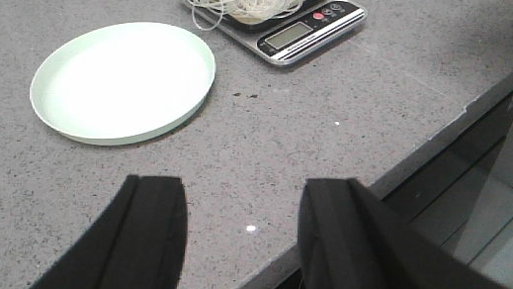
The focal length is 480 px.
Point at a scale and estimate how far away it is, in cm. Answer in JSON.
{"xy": [282, 42], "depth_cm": 51.8}
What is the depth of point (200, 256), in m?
0.36
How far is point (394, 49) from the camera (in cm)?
53.6
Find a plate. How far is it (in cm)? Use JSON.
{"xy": [124, 83], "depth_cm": 50.2}
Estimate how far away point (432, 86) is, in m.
0.49
